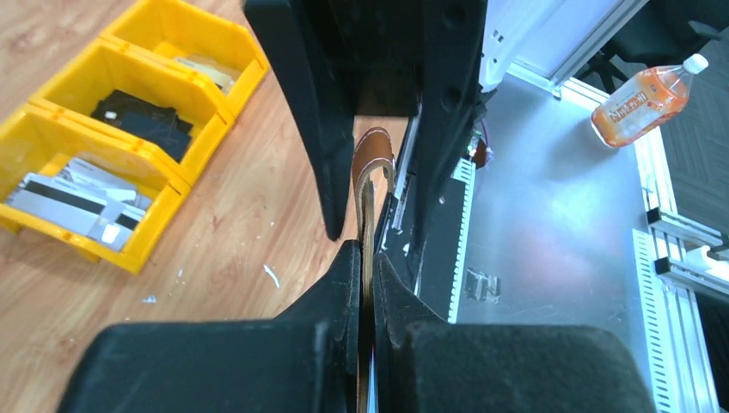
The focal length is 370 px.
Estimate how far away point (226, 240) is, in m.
0.472
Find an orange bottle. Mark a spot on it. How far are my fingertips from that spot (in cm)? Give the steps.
Where the fingertips would meet: at (369, 256), depth ≈ 14.9 cm
Orange bottle: at (649, 99), depth ≈ 68.2 cm
Forward = object depth − fingertip depth = 68.2 − 14.9 = 53.3 cm
Right of the fingertips ≈ 51.8 cm
Down from the fingertips ≈ -22.5 cm
Straight-line distance = √(forward² + right² + down²) = √(53.3² + 51.8² + (-22.5)²) = 77.7 cm
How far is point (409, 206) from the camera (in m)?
0.579
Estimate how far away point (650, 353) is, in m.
0.587
